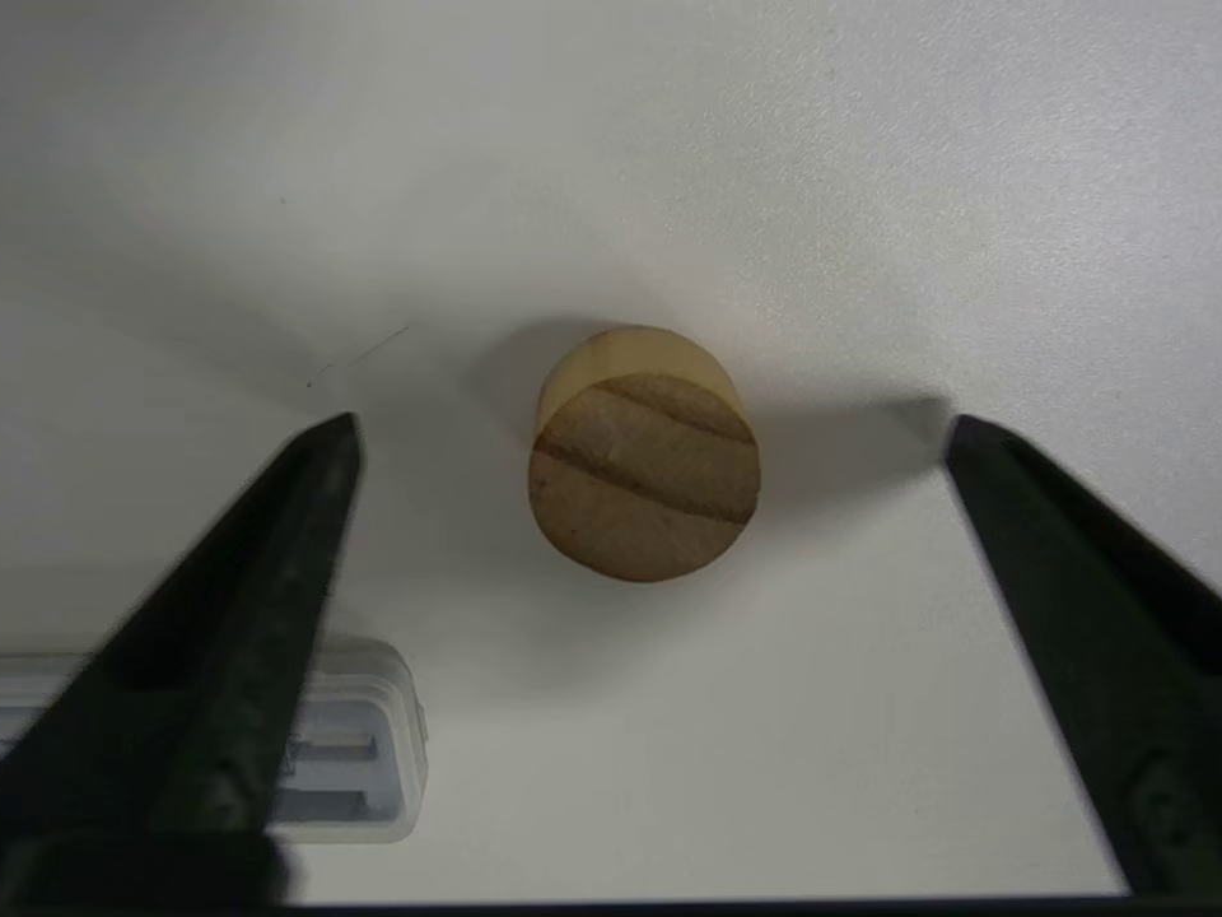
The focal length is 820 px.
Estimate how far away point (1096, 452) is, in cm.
13.2
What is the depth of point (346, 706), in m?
0.139
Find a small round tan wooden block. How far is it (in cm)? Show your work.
Location: (646, 462)
Edges: (533, 438), (758, 471)
Size in pixels = sqrt((758 - 533)^2 + (471 - 438)^2) = 227 px
Real size: about 3.1 cm
Distance from the camera = focal length * real size / size in pixels = 820 * 3.1 / 227 = 11.2 cm
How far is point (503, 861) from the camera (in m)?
0.175
